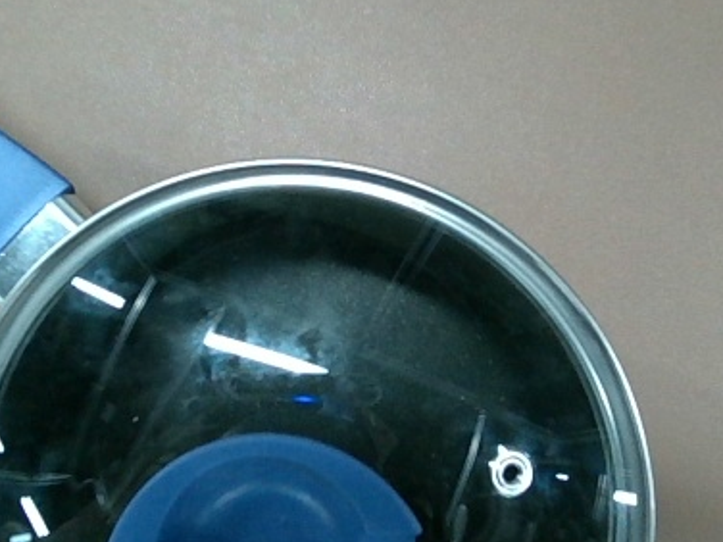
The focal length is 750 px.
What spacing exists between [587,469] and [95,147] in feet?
0.633

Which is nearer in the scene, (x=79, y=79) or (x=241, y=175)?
(x=241, y=175)

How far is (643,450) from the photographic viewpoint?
6.88 inches

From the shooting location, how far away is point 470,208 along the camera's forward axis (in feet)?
0.583

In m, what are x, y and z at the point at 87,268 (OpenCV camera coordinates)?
(-0.067, -0.001, 0.179)

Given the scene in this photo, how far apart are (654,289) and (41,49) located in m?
0.232

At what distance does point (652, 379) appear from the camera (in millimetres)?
264

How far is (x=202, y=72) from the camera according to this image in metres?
0.262

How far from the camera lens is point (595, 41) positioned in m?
0.264

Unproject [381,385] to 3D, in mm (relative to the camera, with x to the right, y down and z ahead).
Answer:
(5, 29, 186)

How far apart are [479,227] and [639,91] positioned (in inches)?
4.83

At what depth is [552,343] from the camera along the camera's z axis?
0.177 meters

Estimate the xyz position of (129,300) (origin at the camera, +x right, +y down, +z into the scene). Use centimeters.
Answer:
(-5.8, 0.8, 18.4)

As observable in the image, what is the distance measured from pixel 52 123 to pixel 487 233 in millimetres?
168

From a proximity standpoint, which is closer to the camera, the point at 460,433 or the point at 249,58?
the point at 460,433

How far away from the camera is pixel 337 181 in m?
0.175

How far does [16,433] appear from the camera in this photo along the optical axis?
18.2cm

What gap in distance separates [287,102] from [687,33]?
0.461ft

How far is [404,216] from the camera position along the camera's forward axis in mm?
177

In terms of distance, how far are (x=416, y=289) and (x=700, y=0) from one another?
0.163 m

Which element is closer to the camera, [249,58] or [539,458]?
[539,458]
